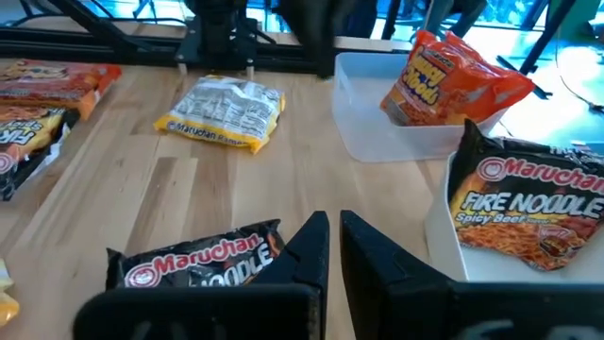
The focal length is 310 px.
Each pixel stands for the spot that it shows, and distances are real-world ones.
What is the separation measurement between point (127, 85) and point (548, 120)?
2.748 m

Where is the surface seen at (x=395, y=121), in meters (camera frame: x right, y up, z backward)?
(0.124, 0.070, -0.437)

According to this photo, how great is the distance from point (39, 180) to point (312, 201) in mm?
277

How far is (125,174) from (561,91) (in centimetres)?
340.0

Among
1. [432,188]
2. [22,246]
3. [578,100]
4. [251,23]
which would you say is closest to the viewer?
[22,246]

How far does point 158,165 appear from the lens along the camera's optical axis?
33.8cm

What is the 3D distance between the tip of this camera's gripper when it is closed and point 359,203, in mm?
226

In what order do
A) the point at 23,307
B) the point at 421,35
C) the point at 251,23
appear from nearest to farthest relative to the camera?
the point at 23,307, the point at 421,35, the point at 251,23

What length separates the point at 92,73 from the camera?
39.8 centimetres

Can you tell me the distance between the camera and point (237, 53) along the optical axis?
0.500 meters

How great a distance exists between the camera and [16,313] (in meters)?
0.217

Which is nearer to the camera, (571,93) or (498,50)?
(571,93)

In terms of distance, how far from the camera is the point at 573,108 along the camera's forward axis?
7.952 ft

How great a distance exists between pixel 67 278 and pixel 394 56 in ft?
1.562

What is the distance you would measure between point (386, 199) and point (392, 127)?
0.273 ft

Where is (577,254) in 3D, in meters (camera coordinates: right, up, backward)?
(0.234, -0.074, -0.265)

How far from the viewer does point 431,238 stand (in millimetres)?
291

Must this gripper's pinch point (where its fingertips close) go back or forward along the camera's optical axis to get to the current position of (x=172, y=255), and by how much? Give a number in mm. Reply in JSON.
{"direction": "forward", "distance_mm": 124}

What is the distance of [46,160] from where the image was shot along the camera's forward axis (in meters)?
0.317

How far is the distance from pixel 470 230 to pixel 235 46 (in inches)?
17.25

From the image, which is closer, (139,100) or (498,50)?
(139,100)

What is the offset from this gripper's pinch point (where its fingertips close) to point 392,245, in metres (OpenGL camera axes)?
(0.011, 0.000, 0.031)

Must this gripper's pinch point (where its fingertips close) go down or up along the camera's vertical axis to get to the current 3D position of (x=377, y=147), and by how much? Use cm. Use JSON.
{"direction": "up", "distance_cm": 4.6}

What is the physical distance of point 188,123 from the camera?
371 mm

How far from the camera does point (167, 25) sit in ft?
1.964

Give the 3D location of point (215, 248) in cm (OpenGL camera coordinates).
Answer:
(-7.3, -6.2, -24.1)

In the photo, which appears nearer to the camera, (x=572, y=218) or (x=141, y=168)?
(x=572, y=218)
